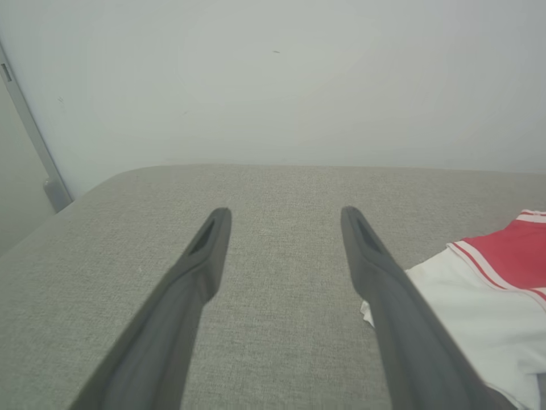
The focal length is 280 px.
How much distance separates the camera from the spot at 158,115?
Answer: Roughly 64.1 cm
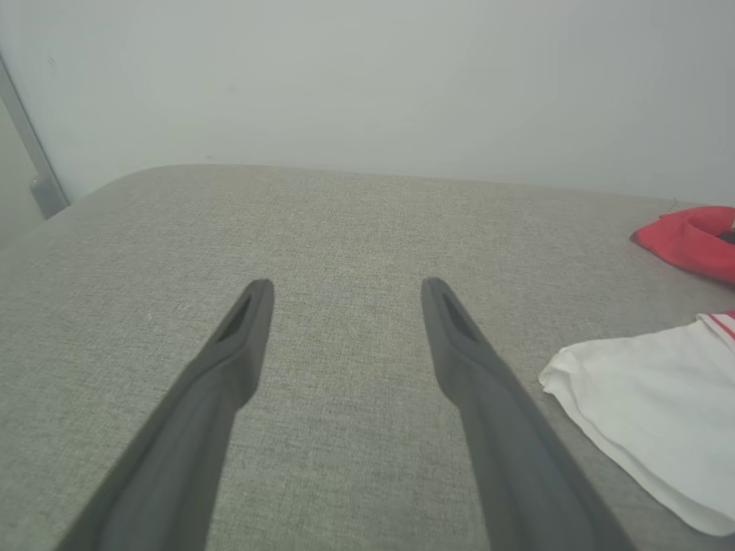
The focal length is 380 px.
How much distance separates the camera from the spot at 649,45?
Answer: Roughly 43.4 cm
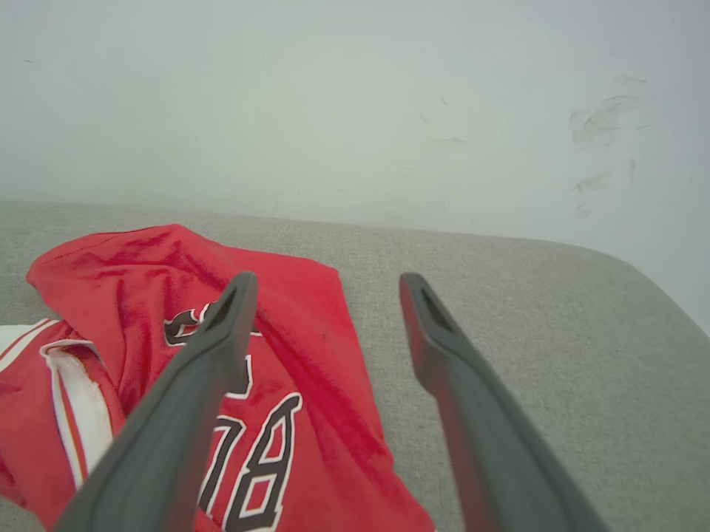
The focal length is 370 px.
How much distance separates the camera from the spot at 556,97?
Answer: Roughly 49.6 cm
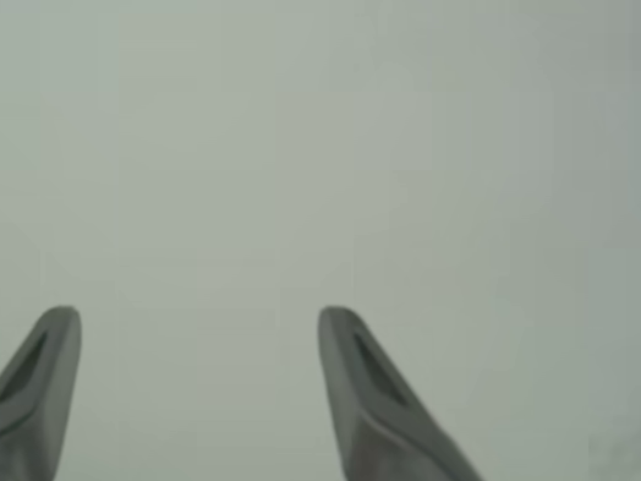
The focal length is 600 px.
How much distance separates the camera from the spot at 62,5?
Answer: Roughly 54.4 cm
